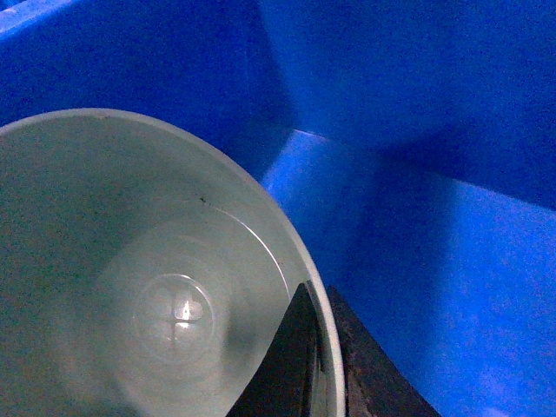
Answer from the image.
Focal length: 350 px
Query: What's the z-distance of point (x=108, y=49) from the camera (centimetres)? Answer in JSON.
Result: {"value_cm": 19.4}
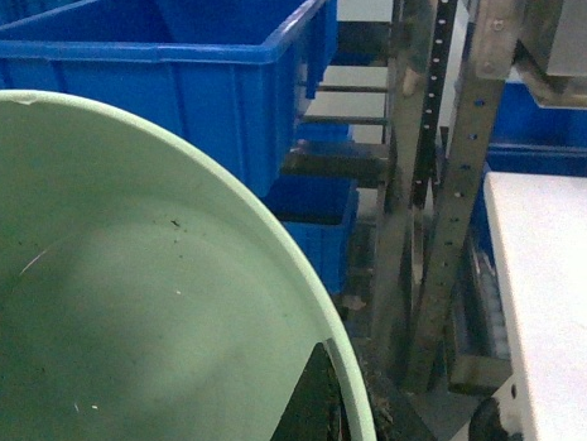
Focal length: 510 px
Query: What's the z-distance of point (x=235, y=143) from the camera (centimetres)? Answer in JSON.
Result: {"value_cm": 55.7}
